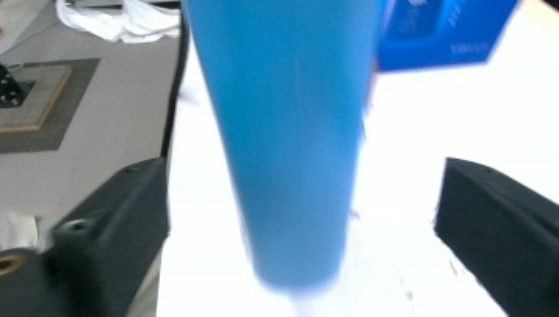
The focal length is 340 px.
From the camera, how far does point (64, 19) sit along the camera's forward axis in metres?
1.766

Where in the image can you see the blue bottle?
[284,110]

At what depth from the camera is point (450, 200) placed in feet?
0.309

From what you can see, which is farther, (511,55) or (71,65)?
(71,65)

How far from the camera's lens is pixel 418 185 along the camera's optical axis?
0.312 m

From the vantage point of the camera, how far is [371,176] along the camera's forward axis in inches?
12.58

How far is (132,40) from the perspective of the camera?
169.7 centimetres

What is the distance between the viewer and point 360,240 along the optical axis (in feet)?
0.910

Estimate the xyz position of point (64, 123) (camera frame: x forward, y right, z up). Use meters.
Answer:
(1.308, -0.846, 0.139)

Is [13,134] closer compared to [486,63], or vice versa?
[486,63]

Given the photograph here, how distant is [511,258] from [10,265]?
99 millimetres

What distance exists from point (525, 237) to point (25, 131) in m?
1.602

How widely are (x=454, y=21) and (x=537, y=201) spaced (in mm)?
369

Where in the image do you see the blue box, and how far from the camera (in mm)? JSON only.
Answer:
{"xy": [447, 8], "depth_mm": 365}

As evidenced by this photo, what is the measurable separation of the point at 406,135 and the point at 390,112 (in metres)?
0.037

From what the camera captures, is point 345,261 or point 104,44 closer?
point 345,261

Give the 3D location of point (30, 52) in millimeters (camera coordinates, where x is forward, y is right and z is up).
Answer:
(1646, -1244, 528)

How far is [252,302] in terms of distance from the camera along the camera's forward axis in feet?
0.810

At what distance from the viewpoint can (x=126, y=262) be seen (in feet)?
0.241
